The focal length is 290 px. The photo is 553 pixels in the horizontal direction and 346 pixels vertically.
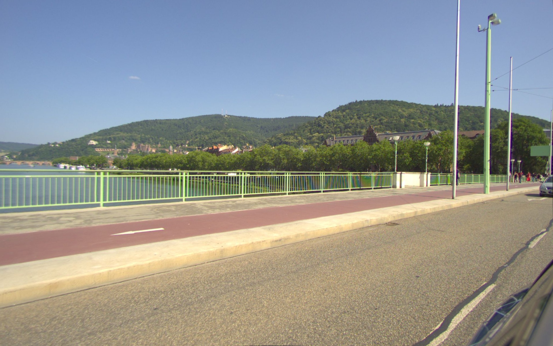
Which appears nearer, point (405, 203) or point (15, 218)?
point (15, 218)

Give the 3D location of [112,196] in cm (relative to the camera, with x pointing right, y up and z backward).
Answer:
(-472, -76, -843)

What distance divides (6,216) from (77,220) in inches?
70.7

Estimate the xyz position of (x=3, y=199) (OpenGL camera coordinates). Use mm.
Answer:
(-6519, -690, -6932)

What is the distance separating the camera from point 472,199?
45.4 ft

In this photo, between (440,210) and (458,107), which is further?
(458,107)

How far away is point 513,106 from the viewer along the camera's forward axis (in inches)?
858

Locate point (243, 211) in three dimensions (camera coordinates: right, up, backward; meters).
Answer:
(-0.85, -1.17, -8.29)

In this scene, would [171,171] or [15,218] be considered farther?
[171,171]

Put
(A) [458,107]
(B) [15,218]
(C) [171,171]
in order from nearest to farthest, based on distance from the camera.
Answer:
1. (B) [15,218]
2. (C) [171,171]
3. (A) [458,107]

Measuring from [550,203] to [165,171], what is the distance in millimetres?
17951

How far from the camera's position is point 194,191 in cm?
1009

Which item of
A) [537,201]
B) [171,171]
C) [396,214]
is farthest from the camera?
[537,201]

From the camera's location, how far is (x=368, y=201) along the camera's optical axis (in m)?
11.4

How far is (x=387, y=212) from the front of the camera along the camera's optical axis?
29.2 feet

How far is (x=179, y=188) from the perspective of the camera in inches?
386

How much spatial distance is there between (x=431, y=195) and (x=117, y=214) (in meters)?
14.4

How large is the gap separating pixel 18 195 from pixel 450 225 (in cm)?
1133

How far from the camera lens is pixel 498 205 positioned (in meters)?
13.3

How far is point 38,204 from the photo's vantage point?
7349 millimetres

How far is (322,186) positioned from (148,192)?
8.65 meters

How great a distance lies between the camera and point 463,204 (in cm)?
1286

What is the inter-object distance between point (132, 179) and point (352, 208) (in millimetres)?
7132
